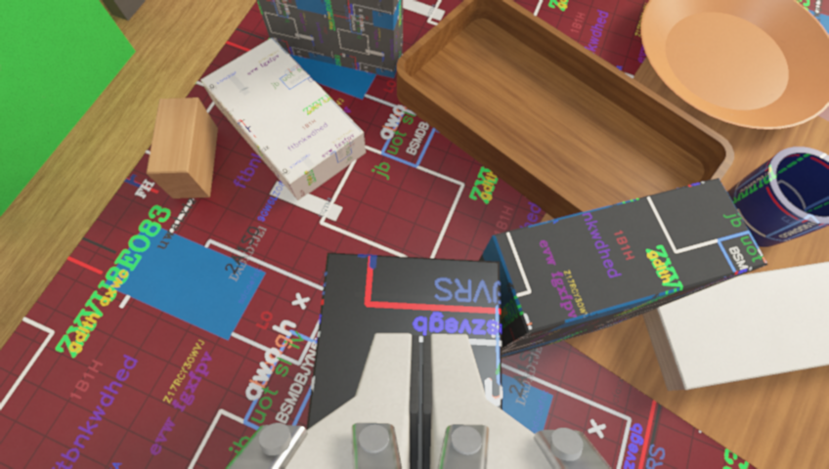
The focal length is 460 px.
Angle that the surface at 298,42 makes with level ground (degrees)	90
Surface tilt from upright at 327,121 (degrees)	90
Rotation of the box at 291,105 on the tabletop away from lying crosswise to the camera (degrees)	49
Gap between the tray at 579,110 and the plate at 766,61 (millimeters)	20
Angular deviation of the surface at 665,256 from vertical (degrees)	90
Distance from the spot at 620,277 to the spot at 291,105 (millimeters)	226
